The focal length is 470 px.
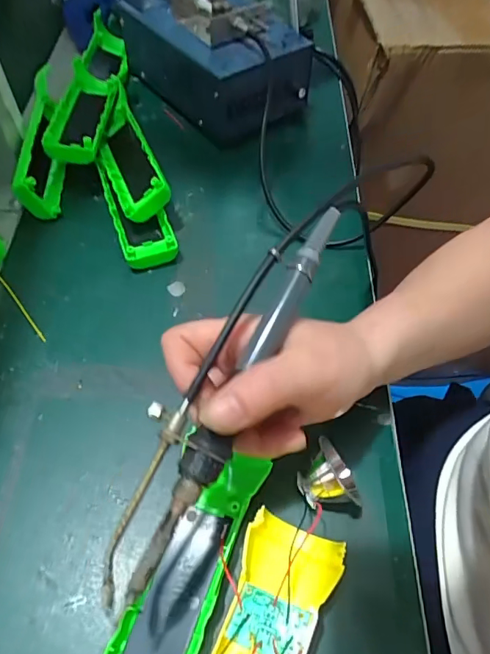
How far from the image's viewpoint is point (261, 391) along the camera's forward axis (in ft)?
0.647

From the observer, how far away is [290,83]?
1.611 ft

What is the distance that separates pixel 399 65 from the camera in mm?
565

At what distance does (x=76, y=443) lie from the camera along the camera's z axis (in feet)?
0.986

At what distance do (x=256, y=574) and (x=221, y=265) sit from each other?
0.775 ft

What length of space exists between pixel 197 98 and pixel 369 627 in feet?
1.551

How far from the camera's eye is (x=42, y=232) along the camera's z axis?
1.386ft

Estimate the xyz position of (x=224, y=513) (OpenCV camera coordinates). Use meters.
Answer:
(-0.012, 0.107, 0.265)

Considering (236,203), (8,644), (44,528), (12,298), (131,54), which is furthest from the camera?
(131,54)

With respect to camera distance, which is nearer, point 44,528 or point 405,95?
point 44,528

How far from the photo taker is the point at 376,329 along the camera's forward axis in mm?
265

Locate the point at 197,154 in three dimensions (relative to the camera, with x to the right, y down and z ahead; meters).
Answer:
(-0.050, -0.179, 0.505)

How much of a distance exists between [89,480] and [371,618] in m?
0.181

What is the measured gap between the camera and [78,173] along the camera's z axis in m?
0.447

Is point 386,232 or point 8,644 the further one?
point 386,232

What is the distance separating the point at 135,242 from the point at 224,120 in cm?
17.6

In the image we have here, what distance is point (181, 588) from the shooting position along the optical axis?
24.8 centimetres

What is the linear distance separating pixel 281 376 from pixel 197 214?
10.30 inches

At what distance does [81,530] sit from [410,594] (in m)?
0.190

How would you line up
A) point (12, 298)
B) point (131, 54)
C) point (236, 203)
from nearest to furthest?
point (12, 298), point (236, 203), point (131, 54)

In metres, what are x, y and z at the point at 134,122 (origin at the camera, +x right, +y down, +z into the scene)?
(-0.101, -0.185, 0.440)

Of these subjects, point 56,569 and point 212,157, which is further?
point 212,157

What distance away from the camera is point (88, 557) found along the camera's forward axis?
259mm
